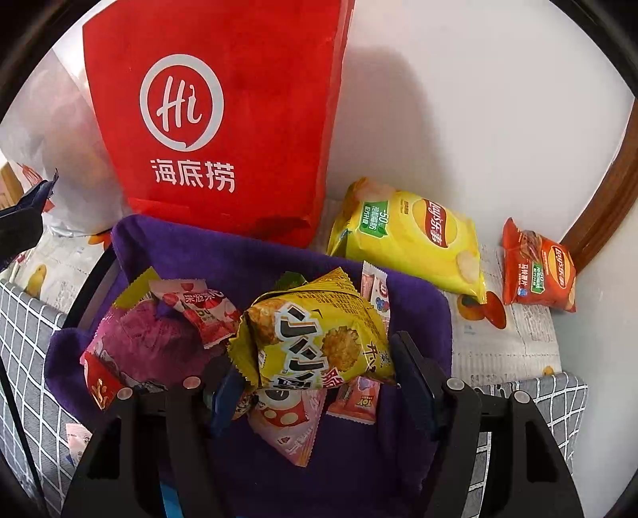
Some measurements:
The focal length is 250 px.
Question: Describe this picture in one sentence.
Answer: Black gripper fingers reach toward packaged snacks lying on purple cloth, with a large red bag, more snack packets and a pale wall behind them.

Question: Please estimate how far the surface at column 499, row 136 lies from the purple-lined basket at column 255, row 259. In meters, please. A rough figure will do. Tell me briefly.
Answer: Somewhere around 0.32 m.

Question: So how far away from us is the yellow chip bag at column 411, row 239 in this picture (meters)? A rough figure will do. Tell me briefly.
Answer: It's 0.23 m away.

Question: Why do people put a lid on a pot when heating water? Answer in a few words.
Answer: To make it boil faster

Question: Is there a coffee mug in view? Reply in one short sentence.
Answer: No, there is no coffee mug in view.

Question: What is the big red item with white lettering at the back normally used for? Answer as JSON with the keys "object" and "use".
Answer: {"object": "bag", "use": "holding and carrying things"}

